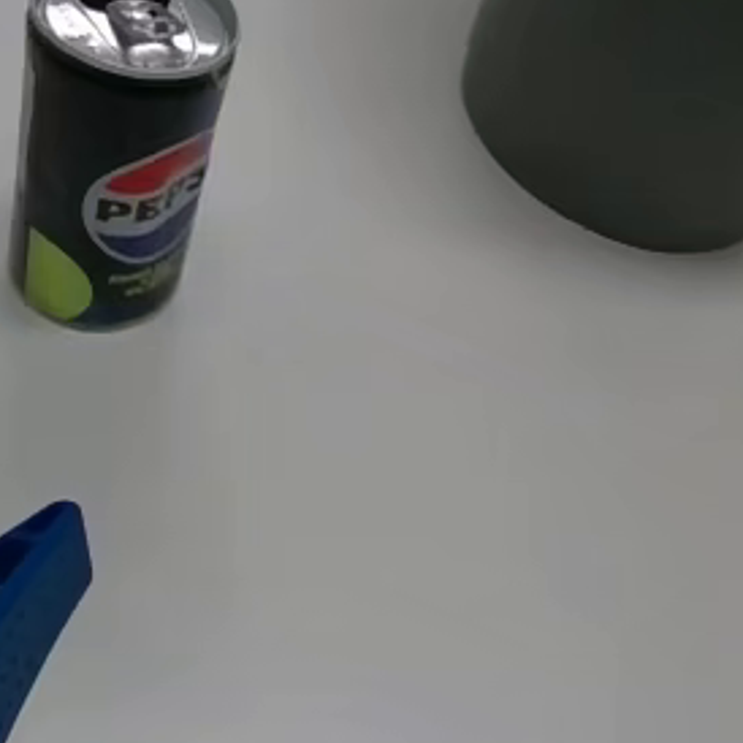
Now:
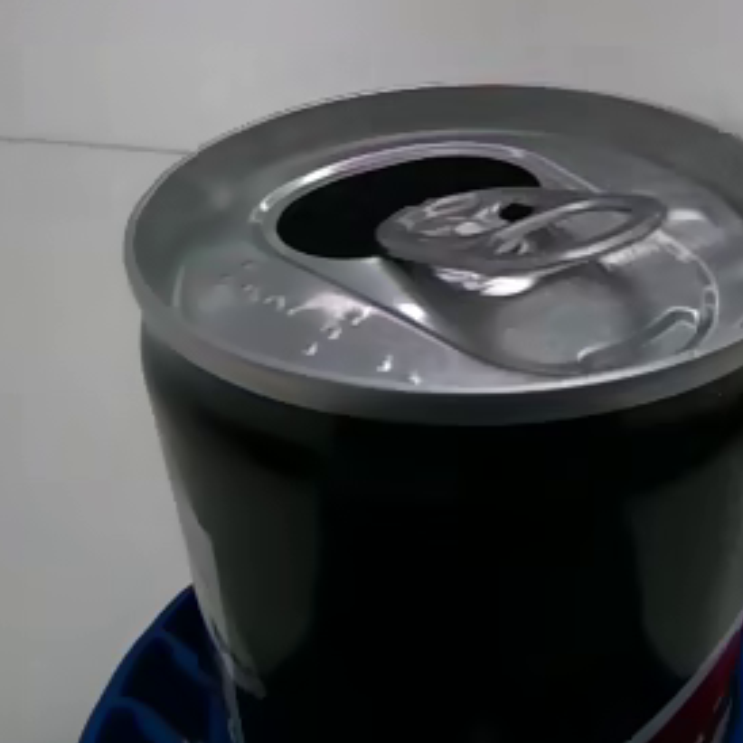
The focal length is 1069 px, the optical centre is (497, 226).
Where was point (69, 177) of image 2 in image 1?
out of view
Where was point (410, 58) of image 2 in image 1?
out of view
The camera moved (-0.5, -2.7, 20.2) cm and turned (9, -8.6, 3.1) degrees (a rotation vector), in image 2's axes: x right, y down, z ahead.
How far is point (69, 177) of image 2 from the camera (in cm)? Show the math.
In image 1: out of view, so can't triangulate
Estimated depth ~ 28.5 cm
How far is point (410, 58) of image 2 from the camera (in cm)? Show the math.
In image 1: out of view, so can't triangulate
Estimated depth ~ 37.6 cm
